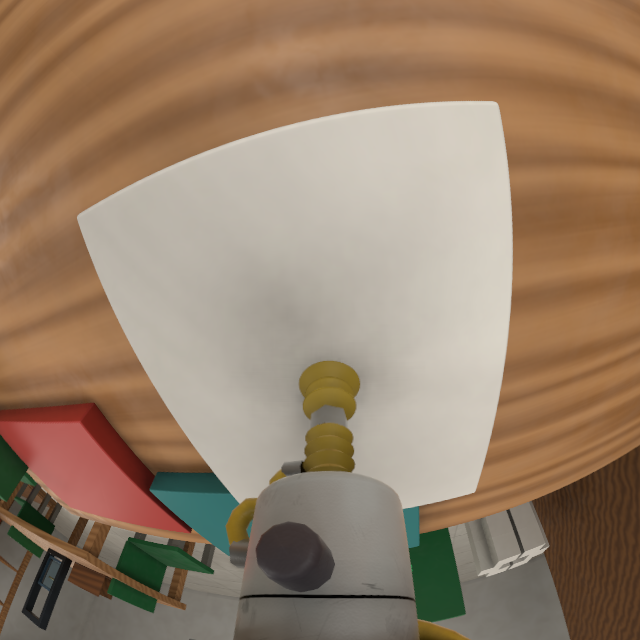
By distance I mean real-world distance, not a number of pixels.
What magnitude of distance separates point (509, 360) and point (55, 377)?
42.3cm

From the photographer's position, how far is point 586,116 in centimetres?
11.4

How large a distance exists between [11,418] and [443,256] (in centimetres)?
51.1

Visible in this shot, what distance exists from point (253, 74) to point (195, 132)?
4.5 centimetres

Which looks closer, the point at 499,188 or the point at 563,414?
the point at 499,188

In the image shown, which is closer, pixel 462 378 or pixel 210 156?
pixel 210 156

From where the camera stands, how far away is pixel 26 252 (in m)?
0.168

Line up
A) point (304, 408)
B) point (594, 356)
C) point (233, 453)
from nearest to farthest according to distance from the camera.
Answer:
point (304, 408)
point (233, 453)
point (594, 356)

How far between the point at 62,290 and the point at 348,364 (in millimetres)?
232

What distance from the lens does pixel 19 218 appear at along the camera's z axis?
0.507ft

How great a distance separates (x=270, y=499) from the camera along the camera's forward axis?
0.205 ft

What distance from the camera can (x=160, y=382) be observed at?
126 mm

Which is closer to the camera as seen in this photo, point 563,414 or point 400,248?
point 400,248

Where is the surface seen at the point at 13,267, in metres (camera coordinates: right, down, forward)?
(-0.277, -0.047, 0.174)

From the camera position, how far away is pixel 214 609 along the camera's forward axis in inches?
128.63

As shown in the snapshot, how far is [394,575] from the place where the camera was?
0.044 metres

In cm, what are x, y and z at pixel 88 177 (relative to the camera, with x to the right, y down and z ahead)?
(-15.3, -9.4, 14.6)

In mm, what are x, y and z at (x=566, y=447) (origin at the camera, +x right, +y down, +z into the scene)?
(298, 154, 263)

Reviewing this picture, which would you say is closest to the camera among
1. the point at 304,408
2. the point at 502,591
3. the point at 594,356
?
the point at 304,408

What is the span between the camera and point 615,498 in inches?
17.19

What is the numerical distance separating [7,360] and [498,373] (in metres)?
0.469

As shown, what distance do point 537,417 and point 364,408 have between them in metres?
0.226

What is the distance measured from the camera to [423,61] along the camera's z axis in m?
0.116
